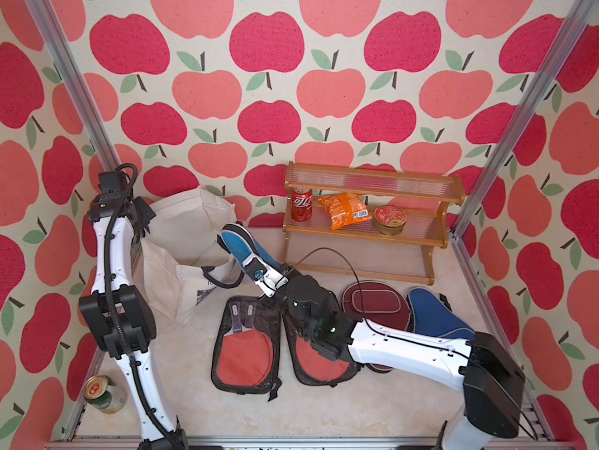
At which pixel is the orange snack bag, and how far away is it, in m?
(343, 210), 1.007 m
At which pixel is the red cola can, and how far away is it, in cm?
(301, 197), 96.3 cm
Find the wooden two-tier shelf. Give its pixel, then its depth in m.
(353, 204), 1.014 m
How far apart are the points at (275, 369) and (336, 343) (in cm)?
35.7
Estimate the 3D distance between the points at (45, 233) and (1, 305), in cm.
19.5
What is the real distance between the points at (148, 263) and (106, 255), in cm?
30.4
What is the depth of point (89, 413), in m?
0.827
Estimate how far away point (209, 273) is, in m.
0.840
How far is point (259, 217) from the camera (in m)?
1.272
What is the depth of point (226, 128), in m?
0.982
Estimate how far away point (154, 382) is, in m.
0.628
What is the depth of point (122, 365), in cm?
60.7
